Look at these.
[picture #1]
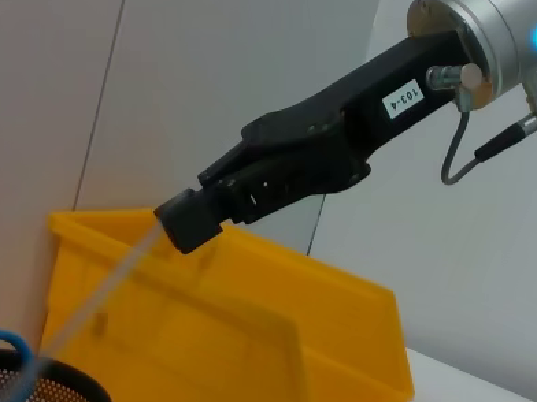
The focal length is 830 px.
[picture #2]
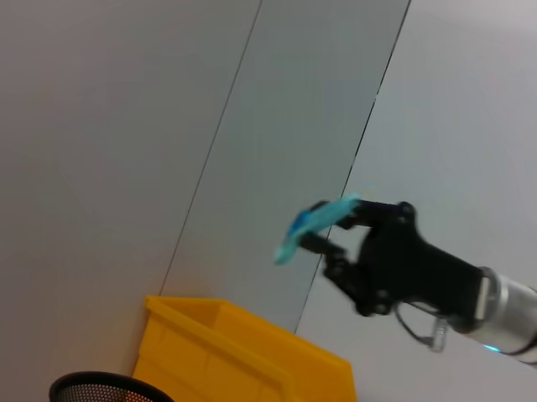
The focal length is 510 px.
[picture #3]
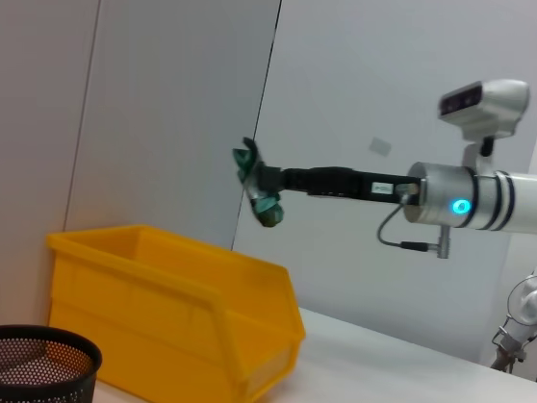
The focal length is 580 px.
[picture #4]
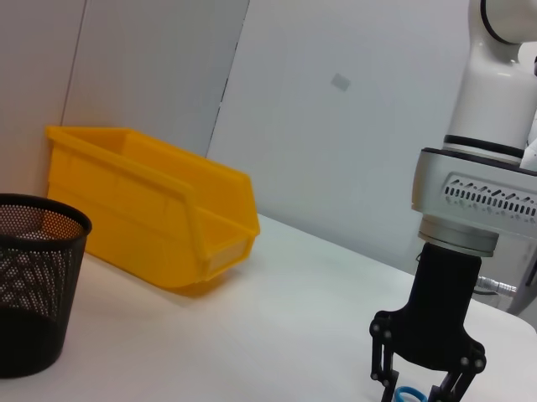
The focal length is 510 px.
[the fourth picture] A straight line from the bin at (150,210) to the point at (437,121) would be fifty-one centimetres long.
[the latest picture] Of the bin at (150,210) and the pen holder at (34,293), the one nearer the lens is the pen holder.
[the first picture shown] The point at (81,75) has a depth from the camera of fifty-one centimetres.
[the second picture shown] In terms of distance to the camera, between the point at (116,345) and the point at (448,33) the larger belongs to the point at (448,33).
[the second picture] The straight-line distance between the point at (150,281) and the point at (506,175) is fifty-six centimetres.
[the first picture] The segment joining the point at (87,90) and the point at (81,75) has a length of one centimetre.
